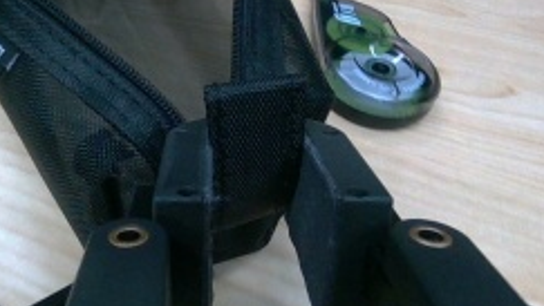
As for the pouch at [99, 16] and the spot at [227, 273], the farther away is the pouch at [99, 16].
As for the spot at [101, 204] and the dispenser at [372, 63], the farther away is the dispenser at [372, 63].
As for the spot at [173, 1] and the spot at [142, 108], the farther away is the spot at [173, 1].
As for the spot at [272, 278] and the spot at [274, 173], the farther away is the spot at [272, 278].
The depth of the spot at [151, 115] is 0.091 metres.
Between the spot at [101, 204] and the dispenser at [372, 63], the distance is 0.151 metres.
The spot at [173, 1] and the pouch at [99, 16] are 0.036 metres apart.
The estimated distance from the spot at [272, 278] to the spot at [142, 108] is 0.083 metres.
